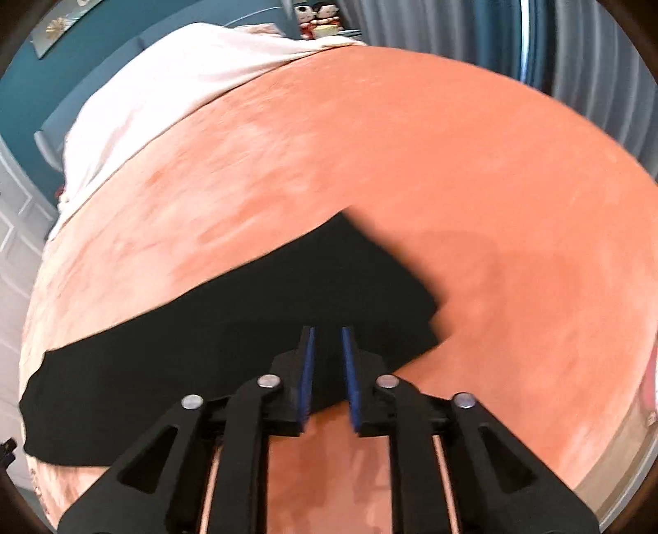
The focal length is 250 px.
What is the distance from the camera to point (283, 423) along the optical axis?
0.066 meters

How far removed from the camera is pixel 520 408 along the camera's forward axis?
110 millimetres

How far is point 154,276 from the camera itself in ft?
0.830

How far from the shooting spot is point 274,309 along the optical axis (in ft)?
0.618

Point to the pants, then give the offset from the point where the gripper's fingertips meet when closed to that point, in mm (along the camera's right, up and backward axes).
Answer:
(247,329), offset (-63, -9, -55)

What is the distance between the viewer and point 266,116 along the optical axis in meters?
0.417

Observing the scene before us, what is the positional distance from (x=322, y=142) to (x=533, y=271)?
0.289 metres

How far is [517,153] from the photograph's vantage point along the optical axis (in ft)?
0.748

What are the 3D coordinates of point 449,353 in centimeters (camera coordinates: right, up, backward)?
(8.0, -5.5, -14.6)

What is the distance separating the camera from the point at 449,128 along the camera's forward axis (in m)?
0.276

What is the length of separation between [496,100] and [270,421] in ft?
1.825

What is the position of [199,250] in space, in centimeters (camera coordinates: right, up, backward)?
(-14.1, 2.2, -25.4)

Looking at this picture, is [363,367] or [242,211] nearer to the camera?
[363,367]

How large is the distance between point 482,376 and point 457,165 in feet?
0.706

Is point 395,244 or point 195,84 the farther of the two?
point 195,84

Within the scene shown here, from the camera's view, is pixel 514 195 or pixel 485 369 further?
pixel 514 195

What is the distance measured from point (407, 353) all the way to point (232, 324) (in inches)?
5.28

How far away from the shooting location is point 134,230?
33.1 centimetres
